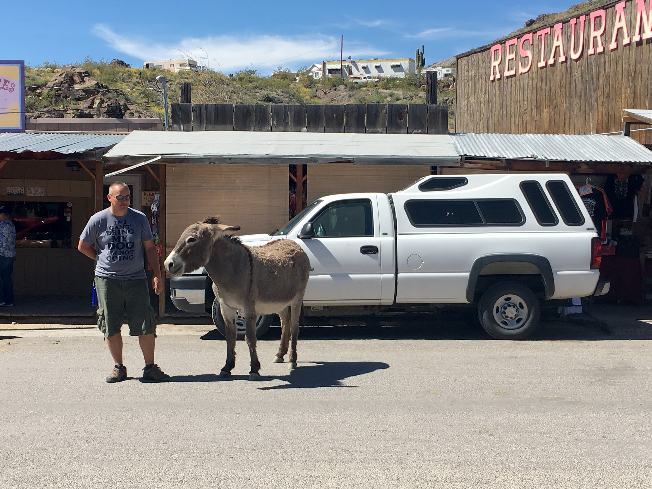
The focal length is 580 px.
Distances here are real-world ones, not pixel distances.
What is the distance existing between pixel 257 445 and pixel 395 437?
3.52 ft

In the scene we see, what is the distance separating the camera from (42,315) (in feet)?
34.6

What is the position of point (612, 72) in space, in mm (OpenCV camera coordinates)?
(6854, -4101, 13930)

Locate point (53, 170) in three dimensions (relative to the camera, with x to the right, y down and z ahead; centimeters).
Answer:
(-631, -172, 1352)

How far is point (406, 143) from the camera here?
11062 mm

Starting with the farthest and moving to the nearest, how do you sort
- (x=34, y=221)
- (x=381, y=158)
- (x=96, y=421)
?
1. (x=34, y=221)
2. (x=381, y=158)
3. (x=96, y=421)

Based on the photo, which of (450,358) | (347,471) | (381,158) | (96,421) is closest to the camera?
(347,471)

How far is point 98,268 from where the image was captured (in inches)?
240

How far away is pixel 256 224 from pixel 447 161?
11.8 feet

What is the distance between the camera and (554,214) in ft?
27.7

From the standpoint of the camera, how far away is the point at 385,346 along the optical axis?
8156 mm

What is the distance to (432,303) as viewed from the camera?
8.53m

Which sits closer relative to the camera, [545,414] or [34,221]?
[545,414]

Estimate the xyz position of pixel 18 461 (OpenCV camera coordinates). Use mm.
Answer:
(-2177, 1532, 4125)

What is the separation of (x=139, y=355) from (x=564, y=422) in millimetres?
5170

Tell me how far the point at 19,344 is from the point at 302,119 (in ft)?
23.5

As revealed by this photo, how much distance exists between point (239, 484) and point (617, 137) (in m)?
11.7

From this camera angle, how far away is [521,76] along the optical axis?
1717cm

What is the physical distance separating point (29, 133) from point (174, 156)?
16.7 ft

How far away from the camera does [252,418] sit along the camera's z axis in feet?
16.6

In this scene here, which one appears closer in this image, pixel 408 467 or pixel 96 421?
pixel 408 467

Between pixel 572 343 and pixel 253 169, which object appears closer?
pixel 572 343

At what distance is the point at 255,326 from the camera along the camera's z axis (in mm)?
6273
